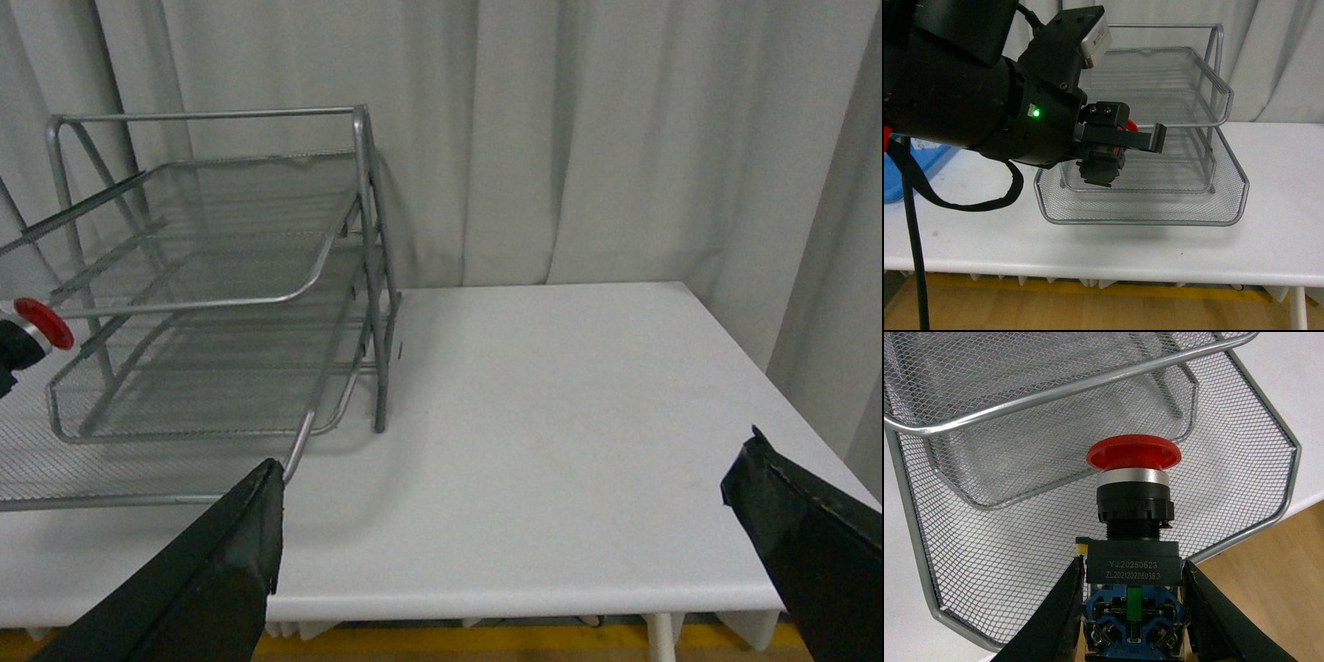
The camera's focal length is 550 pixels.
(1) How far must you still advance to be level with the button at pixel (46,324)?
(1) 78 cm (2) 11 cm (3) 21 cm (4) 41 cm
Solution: (3) 21 cm
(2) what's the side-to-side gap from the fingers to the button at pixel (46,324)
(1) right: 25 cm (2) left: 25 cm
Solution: (2) left: 25 cm
